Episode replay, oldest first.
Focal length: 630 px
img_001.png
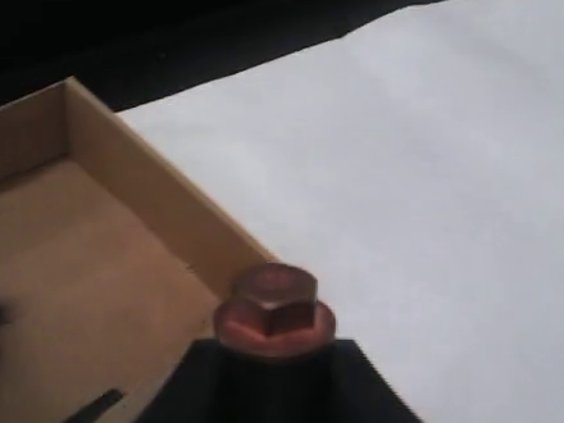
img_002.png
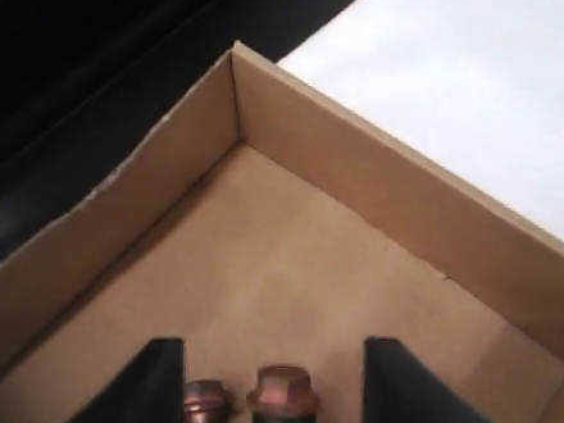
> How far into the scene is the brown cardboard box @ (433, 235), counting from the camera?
Approx. 207 millimeters
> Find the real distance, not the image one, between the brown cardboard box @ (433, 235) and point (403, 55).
Approx. 95 millimeters
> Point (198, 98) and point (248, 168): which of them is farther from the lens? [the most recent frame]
Point (248, 168)
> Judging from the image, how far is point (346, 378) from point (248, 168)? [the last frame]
Approx. 87 millimeters
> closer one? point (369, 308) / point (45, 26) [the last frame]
Point (369, 308)
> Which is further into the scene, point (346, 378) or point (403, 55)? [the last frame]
Point (403, 55)
